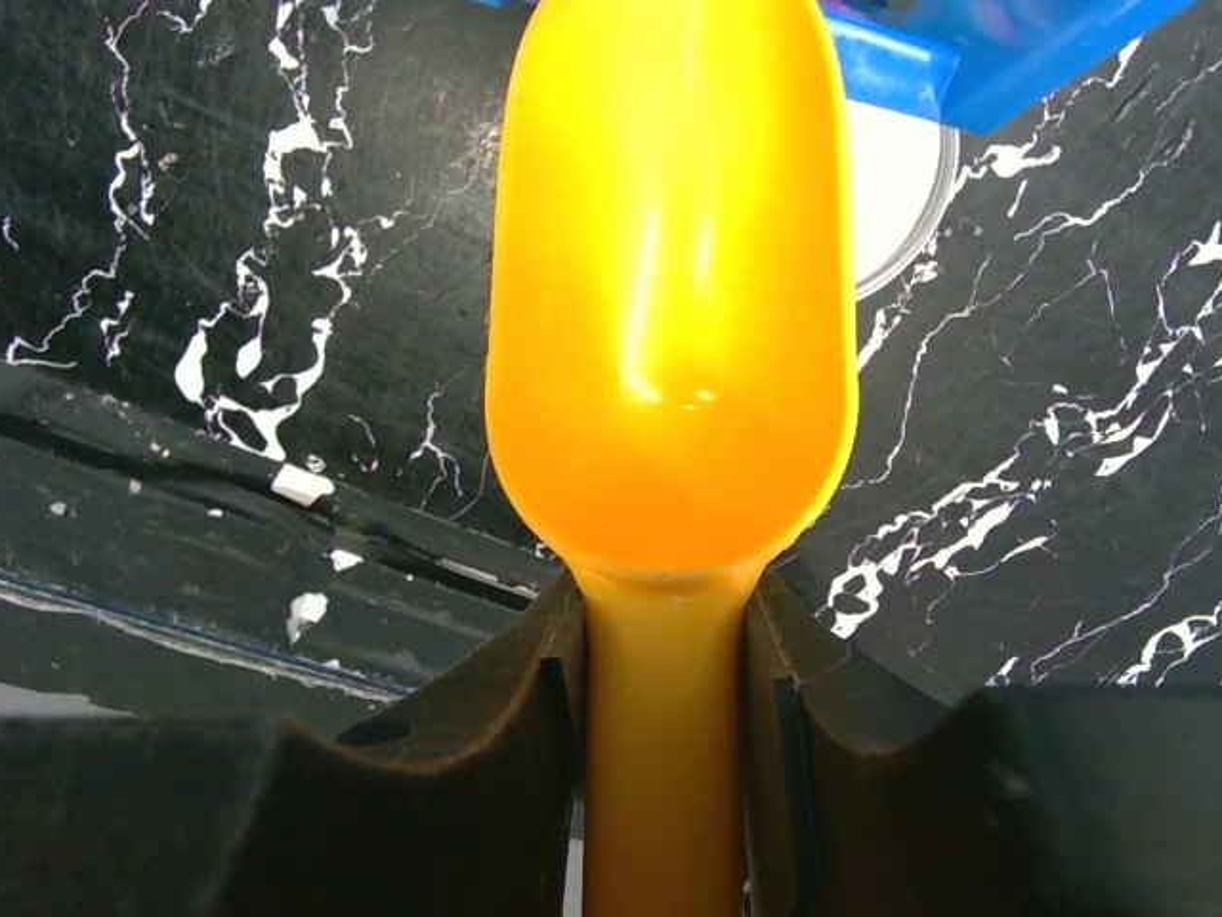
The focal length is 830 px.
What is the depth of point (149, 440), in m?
0.29
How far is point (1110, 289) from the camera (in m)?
0.27
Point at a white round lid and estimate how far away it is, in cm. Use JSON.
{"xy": [900, 190], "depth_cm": 24.3}
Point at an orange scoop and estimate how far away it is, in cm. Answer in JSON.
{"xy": [671, 289], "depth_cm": 14.8}
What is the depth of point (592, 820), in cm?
11.5
